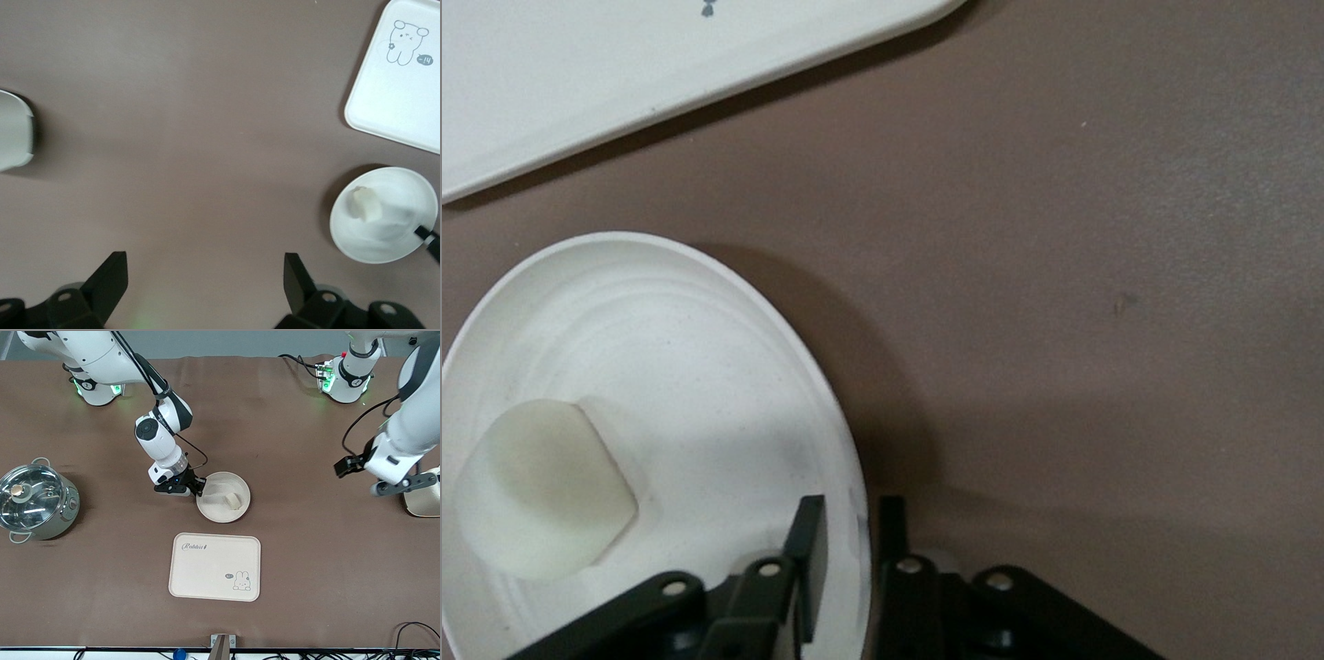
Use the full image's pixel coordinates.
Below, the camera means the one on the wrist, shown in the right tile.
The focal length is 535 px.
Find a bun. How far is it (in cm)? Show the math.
Location: (538, 485)
Endpoints: (493, 423), (581, 569)
Span in pixels = √((581 − 493)² + (569 − 423)²) = 170 px
Actual span ≈ 5.7 cm
Distance = focal length × actual span / span in pixels = 535 × 5.7 / 170 = 17.9 cm
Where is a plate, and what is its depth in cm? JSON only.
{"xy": [691, 371], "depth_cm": 18.4}
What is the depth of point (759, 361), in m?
0.175
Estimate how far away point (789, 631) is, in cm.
10.2
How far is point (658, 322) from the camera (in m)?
0.186
